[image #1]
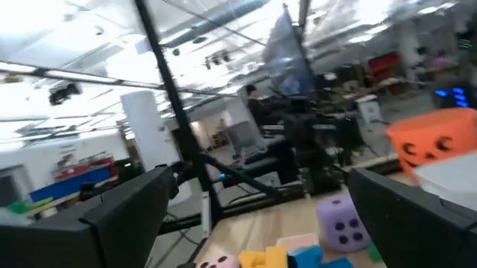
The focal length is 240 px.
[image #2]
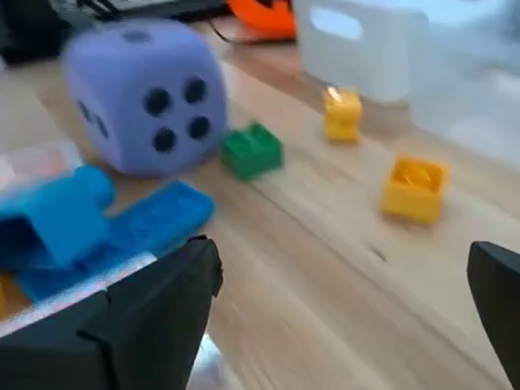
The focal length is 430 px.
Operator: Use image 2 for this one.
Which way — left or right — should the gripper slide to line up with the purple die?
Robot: left
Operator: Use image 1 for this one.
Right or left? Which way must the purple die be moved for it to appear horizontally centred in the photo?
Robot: left
